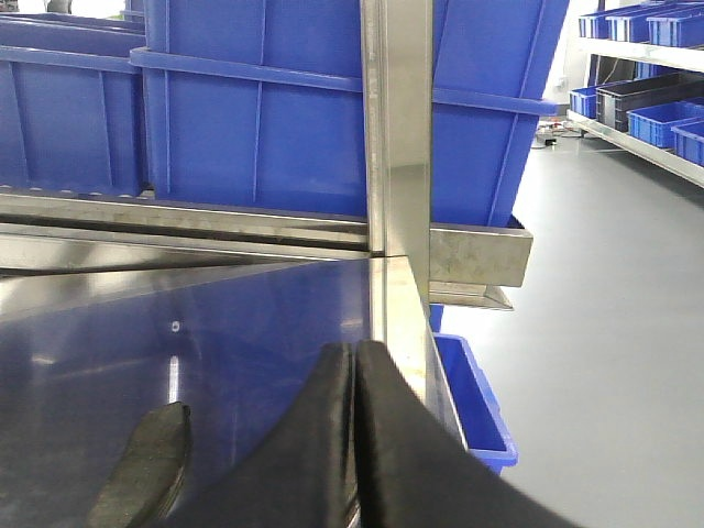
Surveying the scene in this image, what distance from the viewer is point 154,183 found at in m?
0.650

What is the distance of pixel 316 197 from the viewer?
662mm

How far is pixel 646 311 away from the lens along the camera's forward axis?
6.540 feet

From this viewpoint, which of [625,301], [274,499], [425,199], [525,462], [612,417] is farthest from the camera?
[625,301]

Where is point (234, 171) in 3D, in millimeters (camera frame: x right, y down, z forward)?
(-139, -89, 644)

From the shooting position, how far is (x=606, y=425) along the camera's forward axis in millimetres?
1478

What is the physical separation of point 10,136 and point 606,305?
1.974 metres

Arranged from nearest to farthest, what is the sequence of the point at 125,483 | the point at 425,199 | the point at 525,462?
the point at 125,483
the point at 425,199
the point at 525,462

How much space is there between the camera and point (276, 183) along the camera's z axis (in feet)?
2.140

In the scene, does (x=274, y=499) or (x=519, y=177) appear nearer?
(x=274, y=499)

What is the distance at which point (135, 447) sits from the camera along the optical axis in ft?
1.059

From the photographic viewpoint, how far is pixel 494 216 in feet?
2.228

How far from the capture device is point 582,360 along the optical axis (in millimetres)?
1741

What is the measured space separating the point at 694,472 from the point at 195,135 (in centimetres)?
139.4

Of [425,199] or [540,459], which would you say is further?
[540,459]

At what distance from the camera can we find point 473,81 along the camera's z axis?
2.019ft

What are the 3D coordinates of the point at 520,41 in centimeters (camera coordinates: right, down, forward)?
(18.5, -22.5, 60.1)

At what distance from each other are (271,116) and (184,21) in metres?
0.130

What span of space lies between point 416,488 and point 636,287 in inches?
93.30

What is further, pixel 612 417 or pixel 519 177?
pixel 612 417

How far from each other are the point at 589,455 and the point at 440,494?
1.526m

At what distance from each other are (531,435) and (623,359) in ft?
1.616

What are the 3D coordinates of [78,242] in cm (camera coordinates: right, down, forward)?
(-28.7, -0.4, 57.5)
